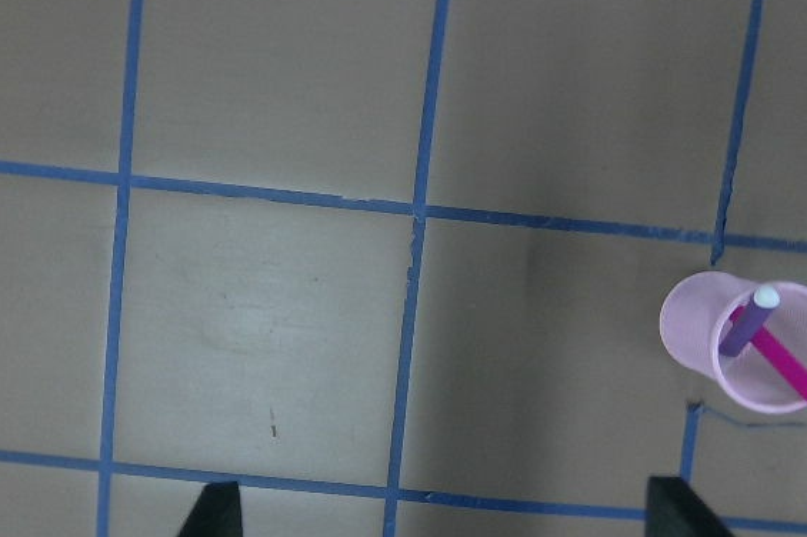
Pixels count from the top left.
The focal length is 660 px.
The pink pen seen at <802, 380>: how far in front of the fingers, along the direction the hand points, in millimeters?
277 mm

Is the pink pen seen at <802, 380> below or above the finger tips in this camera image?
Above

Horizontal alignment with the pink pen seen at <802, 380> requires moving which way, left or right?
Right

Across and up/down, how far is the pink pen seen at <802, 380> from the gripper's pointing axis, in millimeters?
Right: 261 mm, then down: 57 mm

